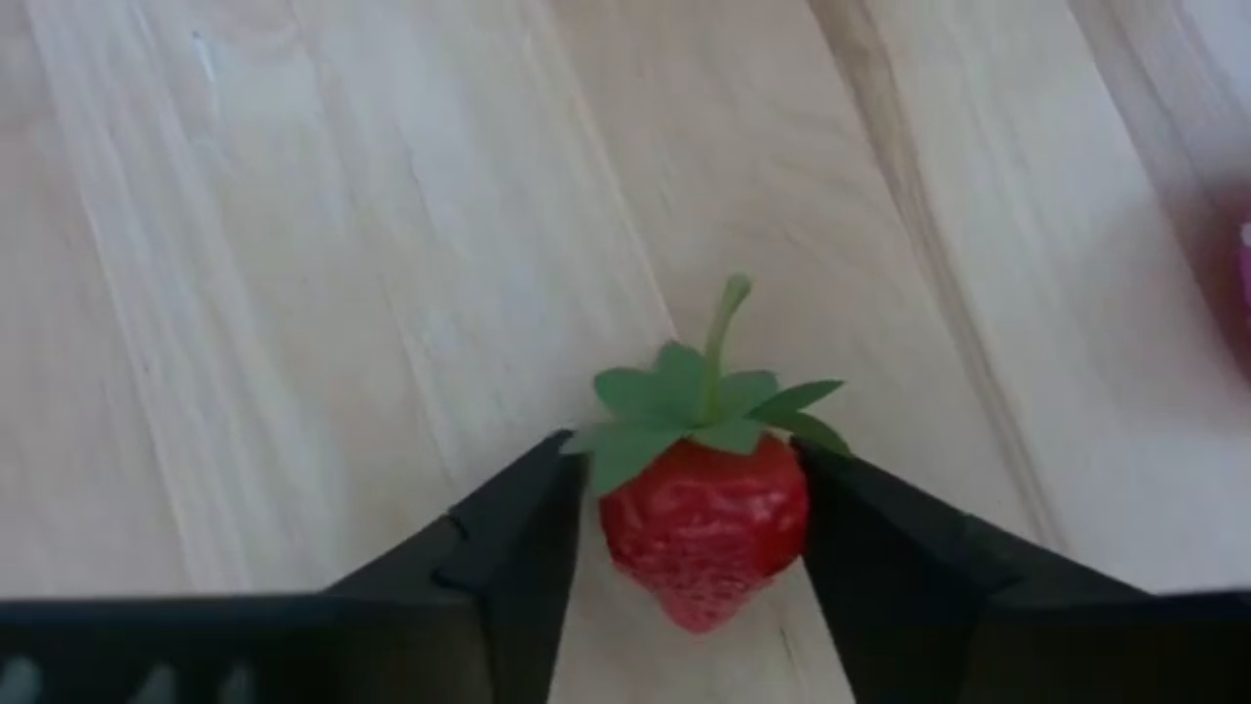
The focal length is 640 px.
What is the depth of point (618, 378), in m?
0.104
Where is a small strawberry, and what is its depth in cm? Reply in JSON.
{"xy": [696, 476], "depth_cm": 8.9}
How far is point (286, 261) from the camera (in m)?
0.107
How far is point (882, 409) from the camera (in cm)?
10.9
